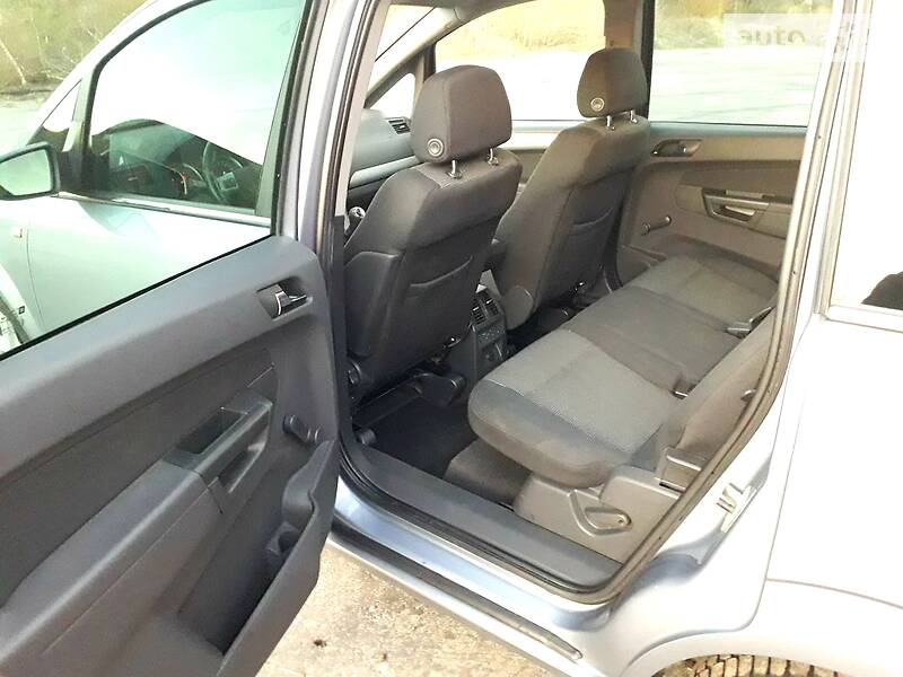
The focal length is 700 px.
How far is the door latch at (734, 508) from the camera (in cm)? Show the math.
Edge pixels: (749, 485), (720, 530)
Real span ≈ 8.0 cm
Apparent span = √((749 − 720)² + (530 − 485)²) = 54 px
Distance from the camera = focal length × real span ÷ apparent span = 700 × 8.0 ÷ 54 = 103.7 cm
